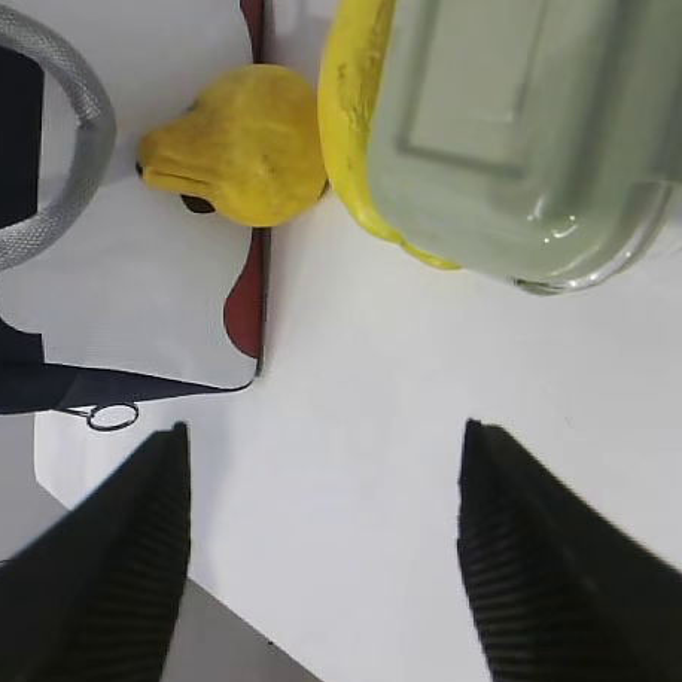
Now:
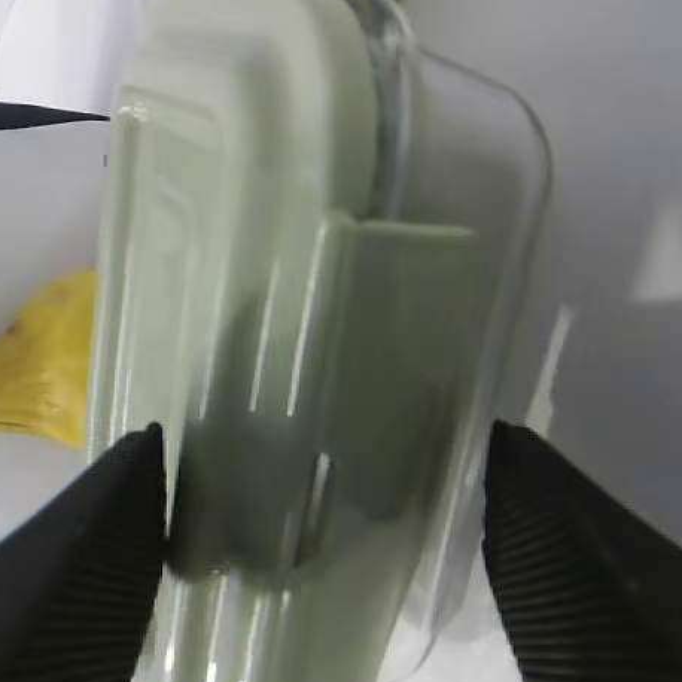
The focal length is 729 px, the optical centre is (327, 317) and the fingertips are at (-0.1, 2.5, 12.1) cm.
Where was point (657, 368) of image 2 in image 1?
out of view
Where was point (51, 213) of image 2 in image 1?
[200, 36]
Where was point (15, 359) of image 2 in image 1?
[203, 124]
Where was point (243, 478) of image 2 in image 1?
out of view
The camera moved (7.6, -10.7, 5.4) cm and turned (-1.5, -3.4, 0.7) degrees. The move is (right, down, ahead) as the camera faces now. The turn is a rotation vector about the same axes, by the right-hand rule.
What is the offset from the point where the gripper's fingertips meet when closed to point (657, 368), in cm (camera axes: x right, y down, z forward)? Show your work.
Same point in image 1: out of view, so can't triangulate
Estimated depth ≈ 11.0 cm
Right of the camera = (x - centre x) · depth / focal length = (657 - 327) · 11.0 / 729 = 5.0 cm
Down from the camera = (y - centre y) · depth / focal length = (368 - 317) · 11.0 / 729 = 0.8 cm
Offset = (right, down, depth) - fingertips = (5.0, 0.8, 11.0) - (-0.1, 2.5, 12.1) = (5.1, -1.7, -1.1) cm
If I closed now, would that point be between the fingertips? no
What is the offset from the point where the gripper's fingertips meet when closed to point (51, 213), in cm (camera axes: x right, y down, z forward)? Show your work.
Same point in image 1: (200, 36)
Lens distortion: small
Without the rotation = (200, 36) rotated by (1.5, 3.4, -0.7) degrees = (240, 18)
Disparity in y = 18 - 213 = -195 px
Pixels from centre = 18 - 317 = -299 px
Depth = (focal length · move down - pixels from centre · move ahead) / disparity = (729 · (-10.7) - (-299) · 5.4) / (-195) = (-7800.3 - (-1614.6)) / (-195) = -6185.7 / (-195) = 31.7 cm
Right of the camera = (x - centre x) · depth / focal length = (51 - 327) · 31.7 / 729 = -12.0 cm
Down from the camera = (y - centre y) · depth / focal length = (213 - 317) · 31.7 / 729 = -4.5 cm
Offset = (right, down, depth) - fingertips = (-12.0, -4.5, 31.7) - (-0.1, 2.5, 12.1) = (-11.9, -7.0, 19.6) cm
If I closed now, would that point be between the fingertips? no
